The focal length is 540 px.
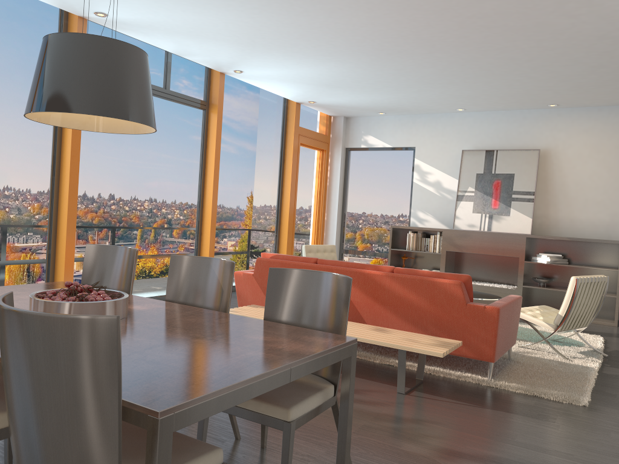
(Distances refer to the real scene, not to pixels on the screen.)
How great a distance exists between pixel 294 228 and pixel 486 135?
358 cm

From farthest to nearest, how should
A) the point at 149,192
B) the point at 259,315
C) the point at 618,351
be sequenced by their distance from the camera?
the point at 149,192, the point at 618,351, the point at 259,315

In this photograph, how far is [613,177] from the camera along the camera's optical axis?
311 inches

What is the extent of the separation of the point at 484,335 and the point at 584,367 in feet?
4.49

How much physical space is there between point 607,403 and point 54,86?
4.15 meters

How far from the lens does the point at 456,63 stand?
634 cm

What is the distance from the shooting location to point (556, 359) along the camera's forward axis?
5.04 metres

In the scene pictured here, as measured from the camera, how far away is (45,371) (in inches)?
52.2

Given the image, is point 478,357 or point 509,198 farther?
point 509,198

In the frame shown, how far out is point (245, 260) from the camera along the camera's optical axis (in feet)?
27.9

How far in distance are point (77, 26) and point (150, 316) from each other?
13.8 ft

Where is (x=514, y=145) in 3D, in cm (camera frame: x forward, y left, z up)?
(863, -330, 132)

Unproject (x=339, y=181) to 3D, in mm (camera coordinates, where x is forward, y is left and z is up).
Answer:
(10127, -565, 865)

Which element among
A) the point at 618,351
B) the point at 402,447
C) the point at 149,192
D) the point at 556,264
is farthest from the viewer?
the point at 556,264

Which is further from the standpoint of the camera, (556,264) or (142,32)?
(556,264)

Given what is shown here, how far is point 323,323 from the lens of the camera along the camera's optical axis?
8.71ft

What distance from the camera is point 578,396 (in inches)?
155

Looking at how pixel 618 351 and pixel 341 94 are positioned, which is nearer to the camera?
pixel 618 351

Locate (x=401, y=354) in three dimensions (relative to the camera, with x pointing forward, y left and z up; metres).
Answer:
(3.85, -0.66, -0.91)

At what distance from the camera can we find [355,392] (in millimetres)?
3840

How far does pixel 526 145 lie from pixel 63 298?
781 cm

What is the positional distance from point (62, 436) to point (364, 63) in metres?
5.94

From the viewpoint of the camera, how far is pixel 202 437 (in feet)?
7.68
